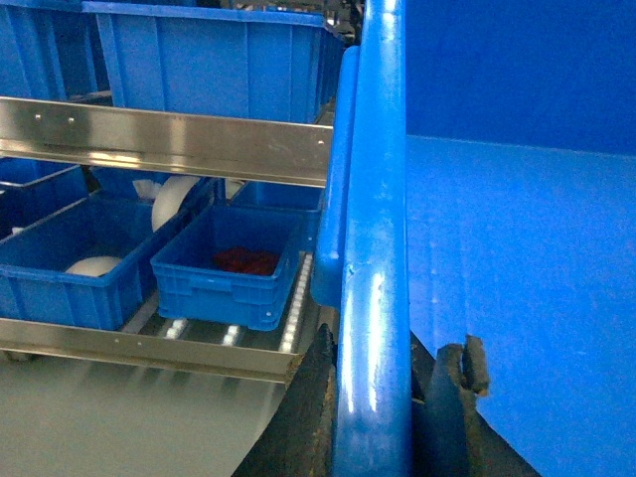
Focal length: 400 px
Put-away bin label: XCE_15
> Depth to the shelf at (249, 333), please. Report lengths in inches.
About 41.2 inches.
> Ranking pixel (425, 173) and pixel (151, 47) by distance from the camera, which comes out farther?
Pixel (151, 47).
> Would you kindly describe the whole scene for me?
Several open containers sit on metal shelving on the left, and some of them hold pale or dark red items. A long upright blue shape and some dark parts are close to the camera in the foreground. A broad, plain blue surface fills most of the right side.
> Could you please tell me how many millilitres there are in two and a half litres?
There are 2,500 millilitres in two and a half litres.
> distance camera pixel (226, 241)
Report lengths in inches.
About 52.8 inches.
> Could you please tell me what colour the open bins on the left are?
The open bins on the left are blue.
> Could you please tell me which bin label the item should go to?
The item should go to the bin labelled XCE_15.
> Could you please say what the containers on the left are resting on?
They are resting on metal shelving.
